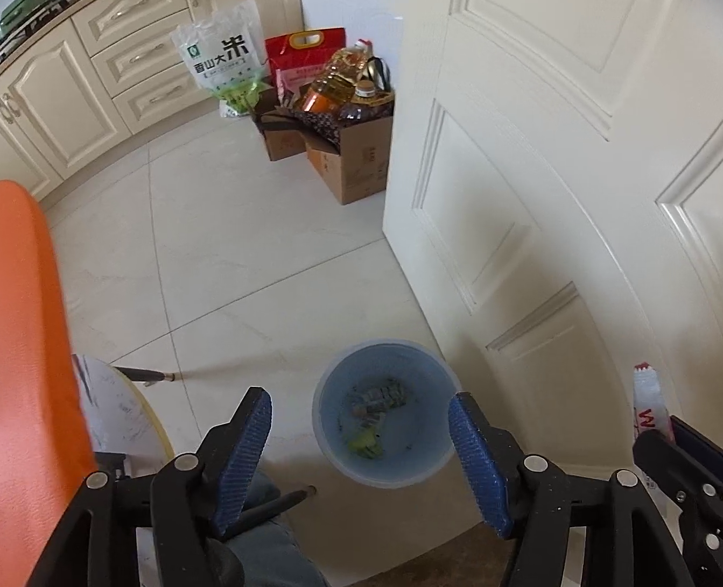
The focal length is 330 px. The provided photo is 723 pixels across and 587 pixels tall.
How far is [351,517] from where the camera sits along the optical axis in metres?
0.69

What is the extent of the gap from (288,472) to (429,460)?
0.38m

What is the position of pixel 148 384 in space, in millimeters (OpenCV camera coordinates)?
(-597, 247, 789)

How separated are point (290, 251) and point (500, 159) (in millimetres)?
702

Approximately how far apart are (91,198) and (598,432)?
175.6 cm

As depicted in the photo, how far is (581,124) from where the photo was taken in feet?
0.73

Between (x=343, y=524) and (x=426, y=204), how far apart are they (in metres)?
0.75

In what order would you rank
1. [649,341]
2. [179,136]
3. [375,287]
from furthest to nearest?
[179,136] > [375,287] > [649,341]

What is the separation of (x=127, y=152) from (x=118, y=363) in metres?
0.97

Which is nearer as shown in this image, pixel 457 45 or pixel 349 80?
pixel 457 45

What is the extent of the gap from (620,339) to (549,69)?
268 millimetres

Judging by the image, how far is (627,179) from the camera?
20.0 cm

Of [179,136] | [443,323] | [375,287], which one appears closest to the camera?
[443,323]

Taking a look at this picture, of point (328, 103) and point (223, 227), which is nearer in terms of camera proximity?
point (328, 103)

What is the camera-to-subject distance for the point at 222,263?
94.4 cm

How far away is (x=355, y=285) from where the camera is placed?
91.6cm

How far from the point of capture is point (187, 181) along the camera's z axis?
108.5cm

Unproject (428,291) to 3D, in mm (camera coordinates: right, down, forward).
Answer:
(158, -4, 793)

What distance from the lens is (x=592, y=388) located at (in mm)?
322

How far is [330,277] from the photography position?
926mm

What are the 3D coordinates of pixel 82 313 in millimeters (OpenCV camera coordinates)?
(-962, 53, 876)

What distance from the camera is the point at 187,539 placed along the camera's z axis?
0.05m

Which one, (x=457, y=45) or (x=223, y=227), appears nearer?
(x=457, y=45)
